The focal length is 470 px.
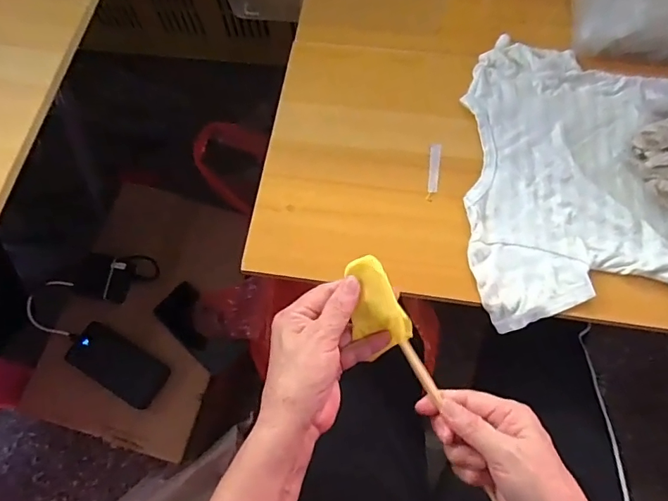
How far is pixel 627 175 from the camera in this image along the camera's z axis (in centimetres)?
49.2

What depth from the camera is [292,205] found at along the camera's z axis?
19.33 inches

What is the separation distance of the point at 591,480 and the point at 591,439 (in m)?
0.039

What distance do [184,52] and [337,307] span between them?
3.327 ft

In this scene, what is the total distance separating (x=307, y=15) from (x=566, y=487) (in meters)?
0.557

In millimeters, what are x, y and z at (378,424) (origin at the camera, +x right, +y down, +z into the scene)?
(45, 177, 477)

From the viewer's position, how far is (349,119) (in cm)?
52.0

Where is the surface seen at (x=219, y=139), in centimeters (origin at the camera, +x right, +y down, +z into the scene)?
(-20.9, -20.2, 85.4)

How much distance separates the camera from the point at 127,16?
3.488ft

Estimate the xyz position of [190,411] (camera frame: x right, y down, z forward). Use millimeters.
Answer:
(-224, 251, 734)

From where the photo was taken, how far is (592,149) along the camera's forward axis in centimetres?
50.4

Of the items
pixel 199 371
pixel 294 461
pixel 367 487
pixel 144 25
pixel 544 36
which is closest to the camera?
pixel 294 461

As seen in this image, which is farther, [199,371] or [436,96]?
[199,371]

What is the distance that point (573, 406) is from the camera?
0.507m

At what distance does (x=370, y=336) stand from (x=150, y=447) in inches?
19.99

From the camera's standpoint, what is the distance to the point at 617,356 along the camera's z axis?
915 mm

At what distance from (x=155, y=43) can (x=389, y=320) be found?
1.040m

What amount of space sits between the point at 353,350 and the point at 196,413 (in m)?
0.455

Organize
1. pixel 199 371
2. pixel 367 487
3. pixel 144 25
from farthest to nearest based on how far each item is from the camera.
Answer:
pixel 144 25 → pixel 199 371 → pixel 367 487

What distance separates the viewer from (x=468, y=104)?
1.714ft

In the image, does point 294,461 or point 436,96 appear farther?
point 436,96

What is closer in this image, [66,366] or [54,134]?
[66,366]

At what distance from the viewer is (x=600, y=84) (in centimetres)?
53.3
